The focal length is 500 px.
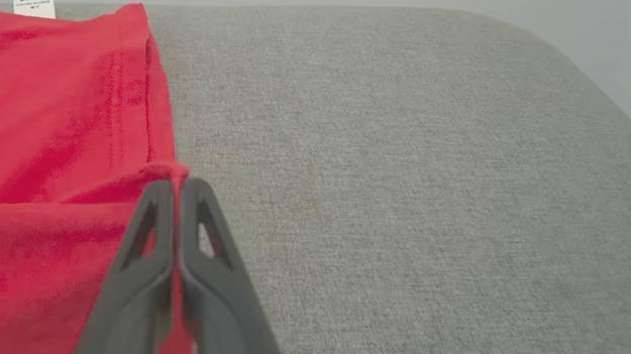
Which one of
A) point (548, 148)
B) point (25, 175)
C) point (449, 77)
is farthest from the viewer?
point (449, 77)

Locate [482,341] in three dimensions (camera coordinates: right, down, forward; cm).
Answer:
(5.7, 5.8, 19.0)

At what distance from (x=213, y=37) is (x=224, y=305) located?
0.880 ft

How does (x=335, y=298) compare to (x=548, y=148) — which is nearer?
(x=335, y=298)

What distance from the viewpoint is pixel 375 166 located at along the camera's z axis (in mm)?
243

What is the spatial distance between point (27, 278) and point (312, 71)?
0.729 ft

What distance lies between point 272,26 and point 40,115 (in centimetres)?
18.0

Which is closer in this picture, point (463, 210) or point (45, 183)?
point (45, 183)

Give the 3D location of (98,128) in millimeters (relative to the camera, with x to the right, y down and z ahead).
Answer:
(-96, -22, 207)

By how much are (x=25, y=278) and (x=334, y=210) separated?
5.38 inches

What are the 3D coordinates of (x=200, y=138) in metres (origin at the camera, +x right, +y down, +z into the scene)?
(-0.054, -0.018, 0.229)

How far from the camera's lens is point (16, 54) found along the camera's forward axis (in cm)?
23.5

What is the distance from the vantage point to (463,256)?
0.709 ft

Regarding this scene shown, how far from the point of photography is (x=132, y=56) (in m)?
0.245

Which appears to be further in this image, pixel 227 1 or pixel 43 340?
pixel 227 1

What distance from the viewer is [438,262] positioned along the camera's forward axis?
210mm

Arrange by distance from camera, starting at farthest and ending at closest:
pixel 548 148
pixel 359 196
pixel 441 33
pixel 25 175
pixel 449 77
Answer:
pixel 441 33, pixel 449 77, pixel 548 148, pixel 359 196, pixel 25 175

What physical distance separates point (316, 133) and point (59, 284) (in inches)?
6.54

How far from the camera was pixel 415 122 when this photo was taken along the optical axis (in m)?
0.277

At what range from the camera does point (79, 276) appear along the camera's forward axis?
0.338 ft

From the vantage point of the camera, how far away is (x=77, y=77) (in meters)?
0.227

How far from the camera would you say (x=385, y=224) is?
21.7 centimetres

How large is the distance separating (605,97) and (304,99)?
20.8cm
